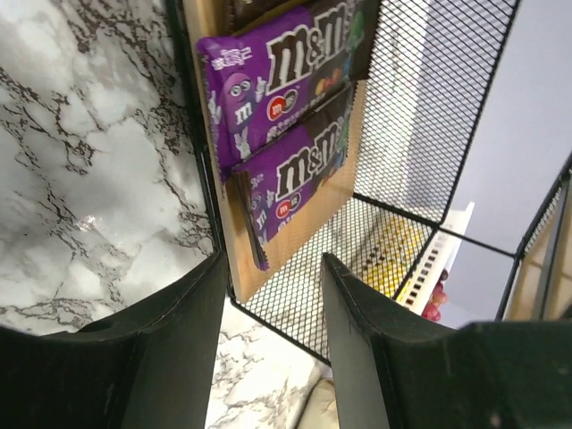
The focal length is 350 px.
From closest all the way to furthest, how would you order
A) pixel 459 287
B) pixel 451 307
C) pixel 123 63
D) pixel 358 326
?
pixel 358 326
pixel 123 63
pixel 459 287
pixel 451 307

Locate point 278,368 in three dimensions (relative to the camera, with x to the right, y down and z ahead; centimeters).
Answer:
(-1.1, 16.8, 39.1)

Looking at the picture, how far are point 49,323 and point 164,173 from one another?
0.077 meters

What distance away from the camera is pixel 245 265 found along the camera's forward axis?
21.7 centimetres

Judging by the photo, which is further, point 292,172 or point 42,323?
point 292,172

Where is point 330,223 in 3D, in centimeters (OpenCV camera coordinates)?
(4.2, 0.5, 35.3)

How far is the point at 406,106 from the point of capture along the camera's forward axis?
40.9 cm

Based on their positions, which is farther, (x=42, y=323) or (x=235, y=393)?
(x=235, y=393)

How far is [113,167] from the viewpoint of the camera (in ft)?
0.452

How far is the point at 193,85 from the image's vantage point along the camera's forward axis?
5.98 inches

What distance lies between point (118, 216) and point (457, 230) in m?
0.391

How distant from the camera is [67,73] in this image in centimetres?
11.2

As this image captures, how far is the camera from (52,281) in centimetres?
13.4

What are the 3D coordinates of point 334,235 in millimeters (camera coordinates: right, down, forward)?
(50, 18, 377)

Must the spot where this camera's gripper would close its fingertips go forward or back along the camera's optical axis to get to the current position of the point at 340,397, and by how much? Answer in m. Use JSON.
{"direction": "back", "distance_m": 0.049}

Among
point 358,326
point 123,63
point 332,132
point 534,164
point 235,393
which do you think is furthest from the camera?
point 534,164

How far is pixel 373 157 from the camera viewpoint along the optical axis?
38.4cm

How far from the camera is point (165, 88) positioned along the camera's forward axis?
0.469 feet

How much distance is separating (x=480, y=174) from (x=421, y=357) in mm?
500

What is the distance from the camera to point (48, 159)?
0.385ft

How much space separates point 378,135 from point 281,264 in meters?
0.195

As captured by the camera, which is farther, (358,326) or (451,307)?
(451,307)

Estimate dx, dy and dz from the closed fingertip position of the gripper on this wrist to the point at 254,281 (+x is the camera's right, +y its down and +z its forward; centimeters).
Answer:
(-1.6, 2.3, 8.4)

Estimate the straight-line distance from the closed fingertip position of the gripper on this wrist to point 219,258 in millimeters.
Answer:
24

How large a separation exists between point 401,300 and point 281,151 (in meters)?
0.285

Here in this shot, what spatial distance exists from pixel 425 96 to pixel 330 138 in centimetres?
28.9

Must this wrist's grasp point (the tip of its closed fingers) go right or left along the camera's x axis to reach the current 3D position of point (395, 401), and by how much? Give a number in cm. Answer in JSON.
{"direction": "right", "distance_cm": 2.4}
